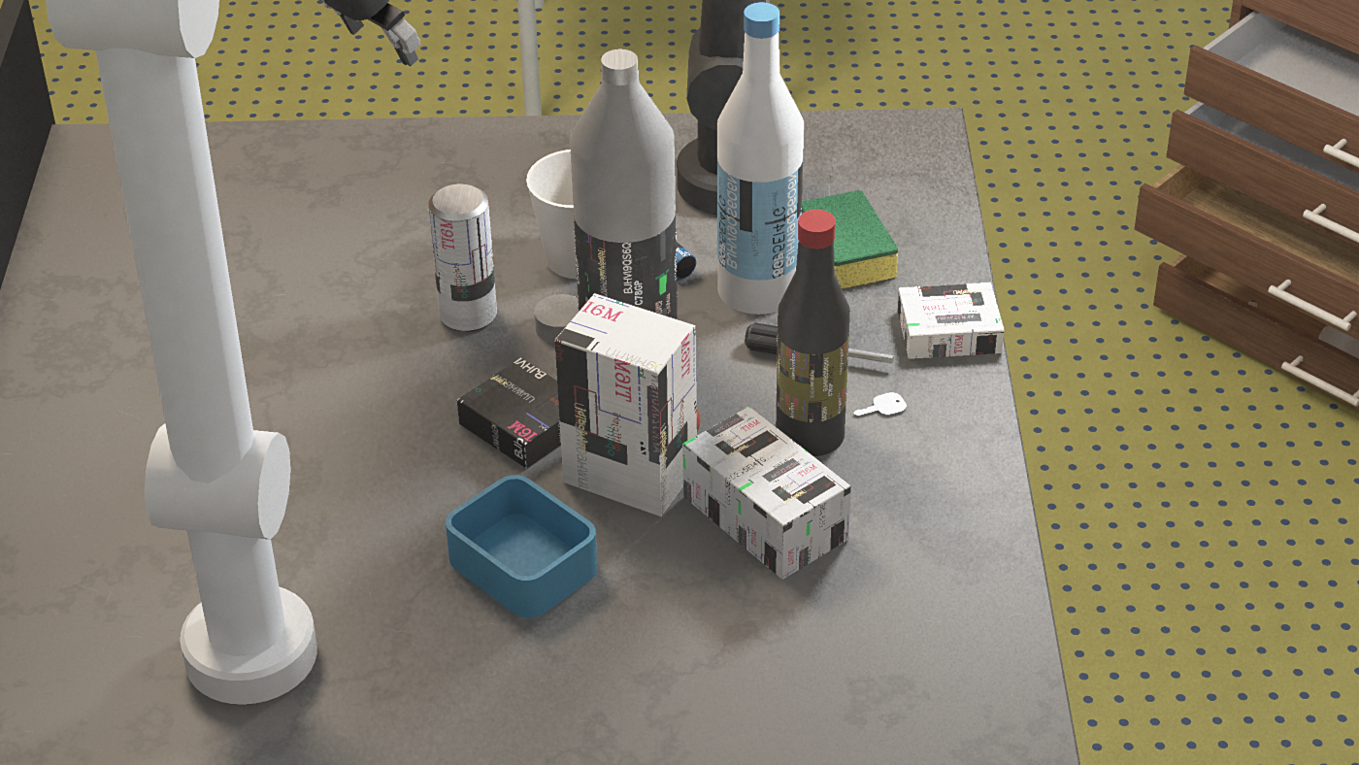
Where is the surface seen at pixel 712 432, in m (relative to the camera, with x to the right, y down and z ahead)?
(0.027, 0.042, 2.024)

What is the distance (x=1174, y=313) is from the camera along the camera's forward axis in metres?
3.663

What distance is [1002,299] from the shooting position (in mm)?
3727

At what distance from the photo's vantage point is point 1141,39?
4.268 m

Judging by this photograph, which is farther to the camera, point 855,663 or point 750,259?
point 750,259

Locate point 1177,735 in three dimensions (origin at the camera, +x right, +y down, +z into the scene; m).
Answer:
(0.628, 0.444, 3.065)

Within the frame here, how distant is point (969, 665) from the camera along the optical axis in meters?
1.907

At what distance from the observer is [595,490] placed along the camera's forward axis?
2056 mm

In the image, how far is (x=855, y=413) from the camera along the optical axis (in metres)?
2.129

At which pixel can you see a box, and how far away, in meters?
(514,413), 2.094 meters

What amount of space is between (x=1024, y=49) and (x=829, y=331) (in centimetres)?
235.7

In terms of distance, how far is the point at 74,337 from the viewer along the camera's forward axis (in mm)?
2225

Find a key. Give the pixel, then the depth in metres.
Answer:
(884, 406), 2.135 metres

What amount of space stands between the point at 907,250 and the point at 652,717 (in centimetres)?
62.7

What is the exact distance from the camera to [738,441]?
2.015 m

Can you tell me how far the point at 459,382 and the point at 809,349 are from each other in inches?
13.50

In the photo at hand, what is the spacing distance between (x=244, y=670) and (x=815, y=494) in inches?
18.63

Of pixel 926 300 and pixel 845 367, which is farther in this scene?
pixel 926 300

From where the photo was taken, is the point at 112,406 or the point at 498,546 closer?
the point at 498,546
